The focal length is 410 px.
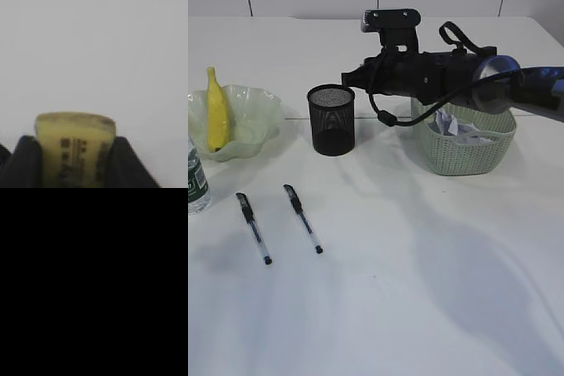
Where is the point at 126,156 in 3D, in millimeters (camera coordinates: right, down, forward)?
(8, 15, 103)

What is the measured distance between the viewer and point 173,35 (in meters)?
0.369

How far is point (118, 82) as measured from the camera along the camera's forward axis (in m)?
0.336

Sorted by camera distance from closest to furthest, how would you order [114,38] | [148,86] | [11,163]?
[11,163] < [148,86] < [114,38]

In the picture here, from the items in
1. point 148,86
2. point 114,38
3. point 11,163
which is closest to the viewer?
point 11,163

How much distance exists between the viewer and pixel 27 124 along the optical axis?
315 mm

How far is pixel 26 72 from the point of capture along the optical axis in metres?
0.354

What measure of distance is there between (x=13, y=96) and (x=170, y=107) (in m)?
0.125

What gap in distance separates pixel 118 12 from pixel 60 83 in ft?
0.342

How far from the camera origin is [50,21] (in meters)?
0.399

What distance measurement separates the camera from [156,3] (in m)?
0.402

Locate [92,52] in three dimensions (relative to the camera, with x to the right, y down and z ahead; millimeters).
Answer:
(-1, -36, 363)

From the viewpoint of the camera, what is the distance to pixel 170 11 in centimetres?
39.2

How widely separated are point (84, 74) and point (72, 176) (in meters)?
0.240

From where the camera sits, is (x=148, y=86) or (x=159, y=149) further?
(x=148, y=86)

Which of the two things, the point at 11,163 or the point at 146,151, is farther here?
the point at 146,151

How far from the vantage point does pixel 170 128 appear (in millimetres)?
302

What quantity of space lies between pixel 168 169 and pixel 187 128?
37 mm

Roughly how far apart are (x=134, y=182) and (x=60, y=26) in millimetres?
313

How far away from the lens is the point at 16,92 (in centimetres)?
33.9

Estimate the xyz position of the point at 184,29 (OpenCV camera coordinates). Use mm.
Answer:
(81, -58, 374)

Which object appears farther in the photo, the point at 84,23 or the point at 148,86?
the point at 84,23

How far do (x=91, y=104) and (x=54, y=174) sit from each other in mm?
215
